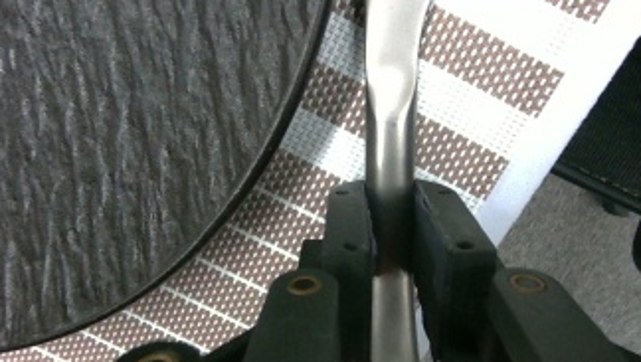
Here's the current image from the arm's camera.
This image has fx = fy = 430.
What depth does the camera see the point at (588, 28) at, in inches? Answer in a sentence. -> From the viewpoint of this photo, the point at (588, 28) is 3.6 inches away.
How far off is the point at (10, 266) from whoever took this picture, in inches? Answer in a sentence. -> The image puts the point at (10, 266) at a depth of 4.2 inches.
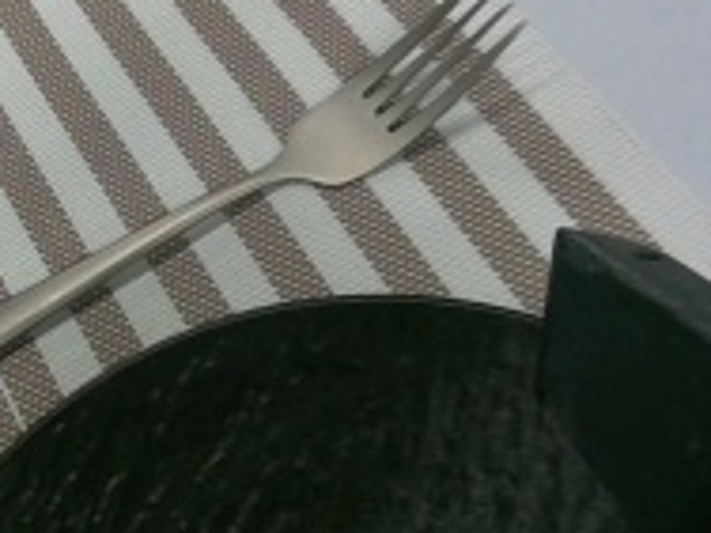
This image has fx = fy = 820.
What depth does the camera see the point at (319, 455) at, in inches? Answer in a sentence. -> From the viewpoint of this photo, the point at (319, 455) is 7.1 inches away.
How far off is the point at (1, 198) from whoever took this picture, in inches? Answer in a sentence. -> The image puts the point at (1, 198) at a depth of 8.2 inches.
